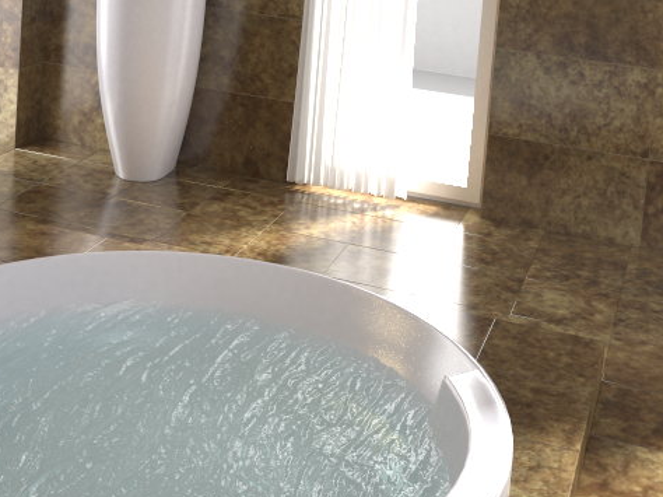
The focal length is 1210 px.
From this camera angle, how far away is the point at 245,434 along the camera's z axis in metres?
3.28

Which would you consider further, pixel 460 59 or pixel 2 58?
pixel 460 59

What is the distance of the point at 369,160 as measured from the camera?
5141 millimetres

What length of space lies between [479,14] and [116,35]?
3.17m

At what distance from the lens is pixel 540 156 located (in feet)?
16.2

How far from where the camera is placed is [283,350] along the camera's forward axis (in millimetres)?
3716

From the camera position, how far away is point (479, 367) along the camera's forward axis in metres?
3.42

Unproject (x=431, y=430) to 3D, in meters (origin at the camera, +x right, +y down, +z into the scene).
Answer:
(0.26, 0.45, 3.38)

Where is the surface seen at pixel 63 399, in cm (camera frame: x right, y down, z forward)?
(-69, 37, 335)

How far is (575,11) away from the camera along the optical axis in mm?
4713

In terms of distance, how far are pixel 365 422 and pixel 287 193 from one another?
196 centimetres

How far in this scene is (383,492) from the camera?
3108 mm

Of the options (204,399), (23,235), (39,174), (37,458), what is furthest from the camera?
(39,174)

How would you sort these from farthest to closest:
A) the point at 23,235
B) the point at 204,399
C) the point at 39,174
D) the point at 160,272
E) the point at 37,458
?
1. the point at 39,174
2. the point at 23,235
3. the point at 160,272
4. the point at 204,399
5. the point at 37,458

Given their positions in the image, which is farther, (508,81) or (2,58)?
(2,58)

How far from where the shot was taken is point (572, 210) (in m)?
4.99

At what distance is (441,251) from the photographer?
15.6 feet

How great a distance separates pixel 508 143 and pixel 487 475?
7.37 feet

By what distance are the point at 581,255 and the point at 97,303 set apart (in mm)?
1918

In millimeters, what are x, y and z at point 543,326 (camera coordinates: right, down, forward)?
(695, 241, 4202)

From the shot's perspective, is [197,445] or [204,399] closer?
[197,445]

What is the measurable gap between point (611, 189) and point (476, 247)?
602 millimetres

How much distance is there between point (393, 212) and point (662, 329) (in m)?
1.27
